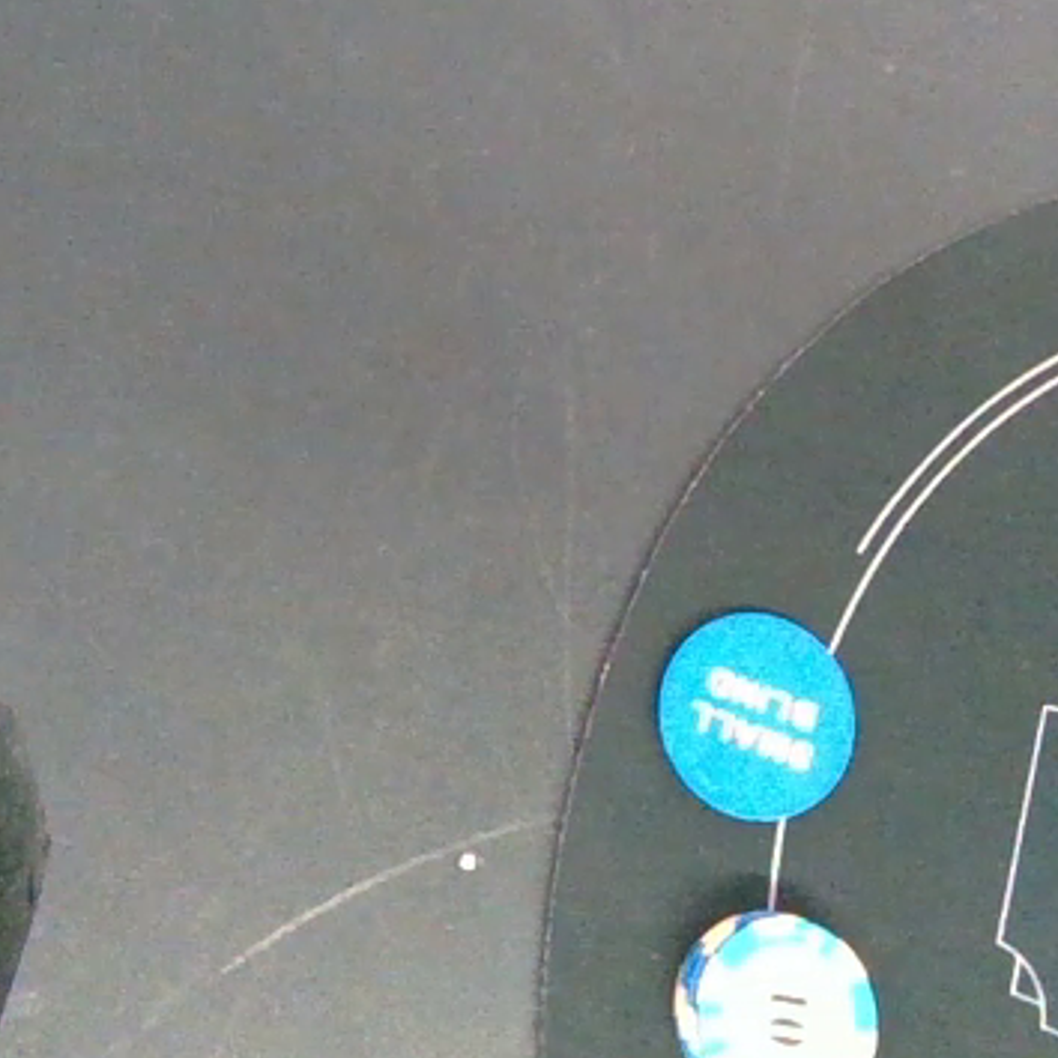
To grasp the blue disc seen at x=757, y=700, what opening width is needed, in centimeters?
Best guess: 4.8 centimeters.
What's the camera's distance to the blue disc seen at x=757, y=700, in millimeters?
Its depth is about 279 millimeters.
